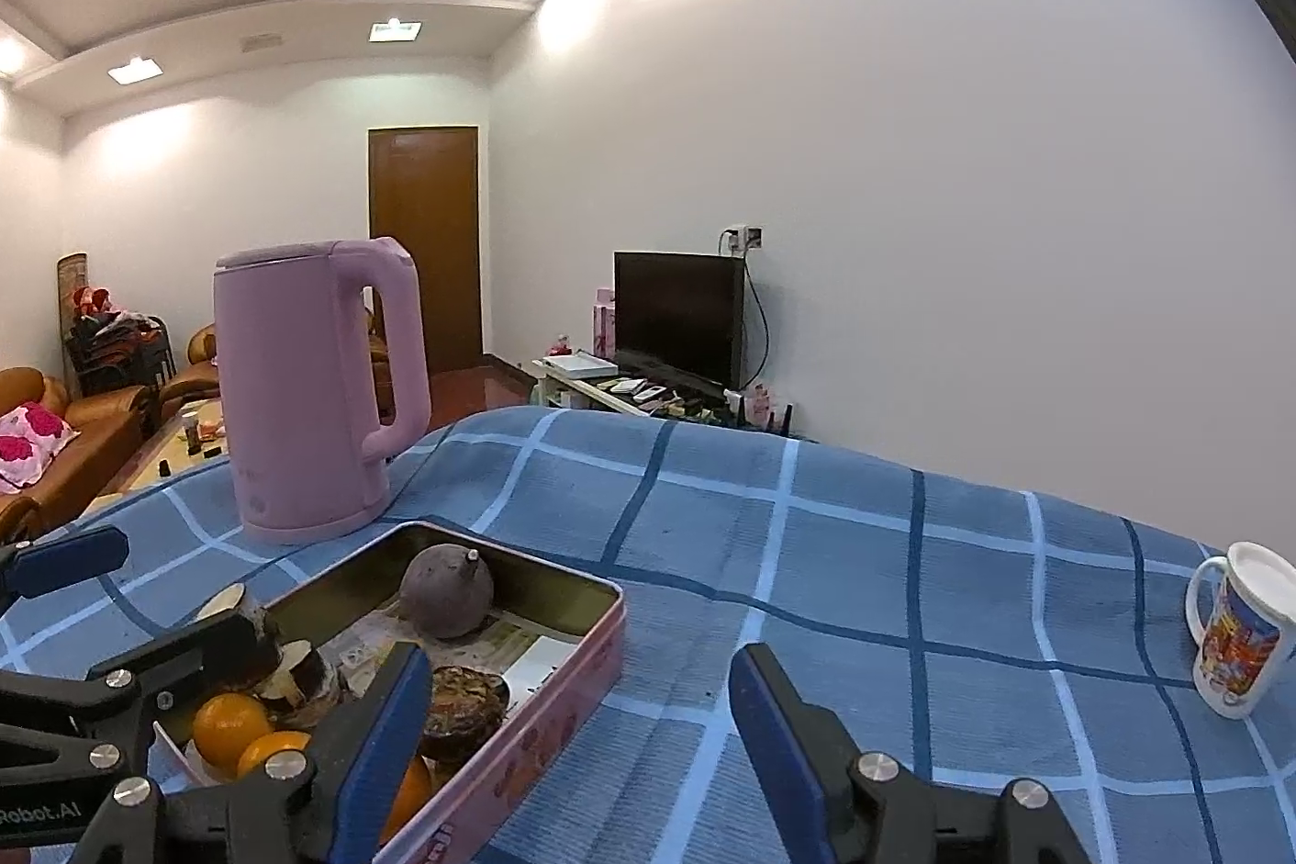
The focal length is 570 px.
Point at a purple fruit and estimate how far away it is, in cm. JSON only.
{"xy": [445, 590], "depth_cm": 28.4}
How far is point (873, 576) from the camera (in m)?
0.34
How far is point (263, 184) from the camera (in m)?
3.21
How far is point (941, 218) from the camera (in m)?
1.05
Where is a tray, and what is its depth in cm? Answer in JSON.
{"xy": [561, 682], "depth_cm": 22.1}
